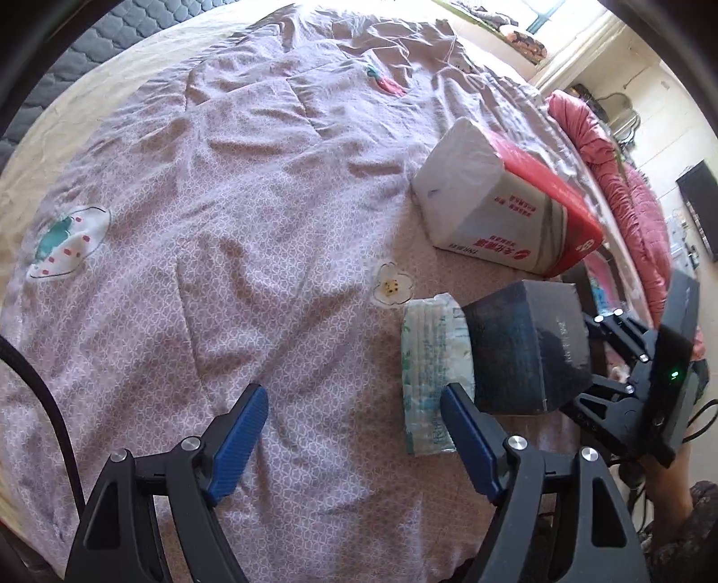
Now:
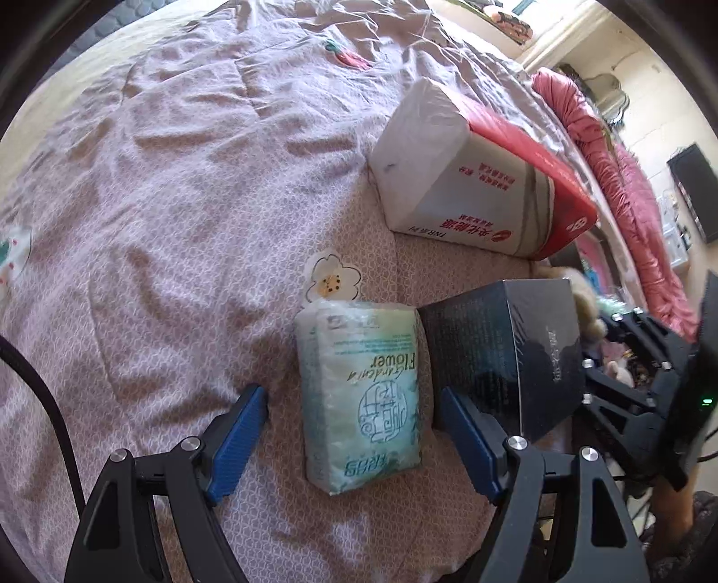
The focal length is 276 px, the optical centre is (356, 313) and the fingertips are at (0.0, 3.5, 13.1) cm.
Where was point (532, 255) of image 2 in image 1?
[547, 272]
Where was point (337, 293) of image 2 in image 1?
[396, 294]
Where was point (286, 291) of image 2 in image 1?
[363, 282]
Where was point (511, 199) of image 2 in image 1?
[532, 223]
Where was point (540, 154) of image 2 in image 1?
[556, 186]
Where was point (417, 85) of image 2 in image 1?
[458, 124]
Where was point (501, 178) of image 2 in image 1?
[525, 207]
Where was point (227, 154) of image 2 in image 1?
[301, 168]
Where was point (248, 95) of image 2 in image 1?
[307, 115]
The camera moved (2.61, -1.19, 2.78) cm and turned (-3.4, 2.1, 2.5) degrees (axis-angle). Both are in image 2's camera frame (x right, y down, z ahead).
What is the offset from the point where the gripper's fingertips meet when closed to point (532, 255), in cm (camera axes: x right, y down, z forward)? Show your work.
In image 1: (547, 272)
Lens distortion: too large to triangulate
Depth by eye ~ 20.8 cm
Right of the camera ~ 15.9 cm
Down from the camera ~ -5.2 cm
From the fingertips = (right, down, depth) - fingertips = (15.9, -5.2, 20.8) - (0.0, 3.5, 13.1) = (15.9, -8.7, 7.7) cm
If I closed now, would that point be between the fingertips? no
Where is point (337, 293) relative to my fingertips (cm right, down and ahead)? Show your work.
In image 1: (396, 294)
Lens distortion: small
Corrected for the turn = (396, 294) rotated by (3.4, -2.1, -2.5) degrees = (385, 276)
Shift in x = 385 - 337 = 48 px
Pixels from centre = 385 - 356 = 29 px
Depth = (focal length * move right - pixels from centre * move ahead) / shift = (276 * 2.61 - 29 * 2.78) / 48 = (720.36 - 80.62) / 48 = 639.74 / 48 = 13.3 cm
Right of the camera = (x - centre x) * depth / focal length = (337 - 356) * 13.3 / 276 = -0.9 cm
Down from the camera = (y - centre y) * depth / focal length = (293 - 313) * 13.3 / 276 = -1.0 cm
From the fingertips = (right, down, depth) - fingertips = (-0.9, -1.0, 13.3) - (0.0, 3.5, 13.1) = (-0.9, -4.5, 0.2) cm
If I closed now, would that point be between the fingertips? no
